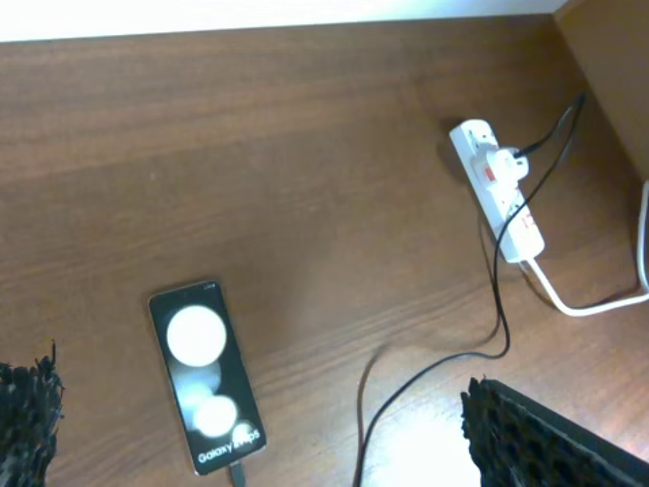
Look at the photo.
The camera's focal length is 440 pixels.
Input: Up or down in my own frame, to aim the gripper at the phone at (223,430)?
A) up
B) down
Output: B) down
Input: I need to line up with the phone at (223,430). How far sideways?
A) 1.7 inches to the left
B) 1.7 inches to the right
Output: A) 1.7 inches to the left
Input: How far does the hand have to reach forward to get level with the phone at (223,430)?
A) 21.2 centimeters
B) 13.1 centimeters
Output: A) 21.2 centimeters
